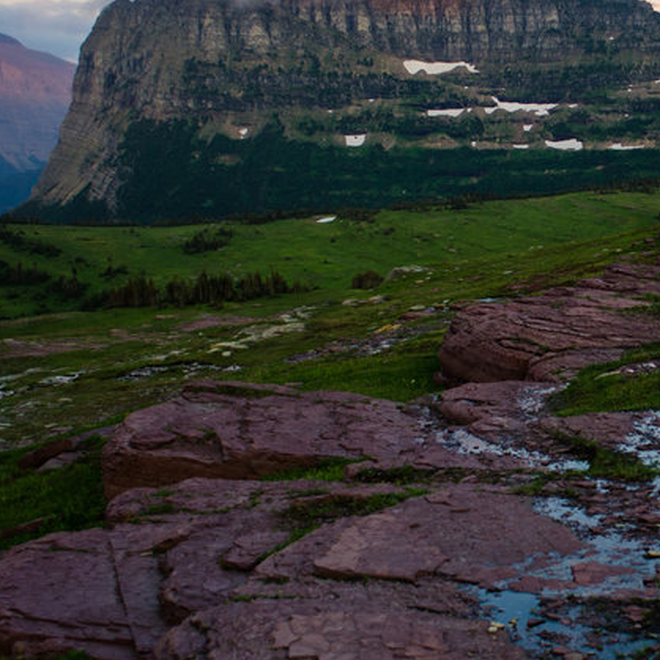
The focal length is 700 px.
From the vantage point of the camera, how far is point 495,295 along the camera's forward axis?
7803 centimetres

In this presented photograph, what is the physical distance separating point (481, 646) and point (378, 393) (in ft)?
93.6

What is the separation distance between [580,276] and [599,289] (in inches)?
828

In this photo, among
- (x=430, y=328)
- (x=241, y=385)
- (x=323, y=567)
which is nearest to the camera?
(x=323, y=567)

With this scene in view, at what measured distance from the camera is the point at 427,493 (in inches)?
825

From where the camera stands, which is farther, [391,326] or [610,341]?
[391,326]

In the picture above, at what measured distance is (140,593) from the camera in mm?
18030

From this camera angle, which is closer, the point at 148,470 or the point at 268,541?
the point at 268,541

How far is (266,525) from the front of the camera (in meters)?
20.5

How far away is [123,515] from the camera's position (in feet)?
75.3

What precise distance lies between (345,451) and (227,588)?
10.6 meters

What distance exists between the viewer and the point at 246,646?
14.1 metres

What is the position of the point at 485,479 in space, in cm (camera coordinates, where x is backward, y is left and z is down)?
(-2260, -505, 484)

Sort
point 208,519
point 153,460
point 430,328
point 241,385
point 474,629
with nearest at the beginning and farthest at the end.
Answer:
point 474,629 < point 208,519 < point 153,460 < point 241,385 < point 430,328

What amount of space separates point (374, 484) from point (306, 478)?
295cm

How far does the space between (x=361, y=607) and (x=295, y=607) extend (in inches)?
55.5

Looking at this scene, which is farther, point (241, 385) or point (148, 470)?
point (241, 385)

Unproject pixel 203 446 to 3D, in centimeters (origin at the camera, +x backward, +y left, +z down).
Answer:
(-2875, 501, 467)

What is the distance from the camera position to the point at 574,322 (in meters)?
41.1

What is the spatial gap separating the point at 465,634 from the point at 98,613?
8.91 meters

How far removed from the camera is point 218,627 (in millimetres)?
15053

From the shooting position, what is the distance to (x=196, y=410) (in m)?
31.6

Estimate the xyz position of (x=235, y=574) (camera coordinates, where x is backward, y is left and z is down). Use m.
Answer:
(-17.84, 2.32, 6.05)
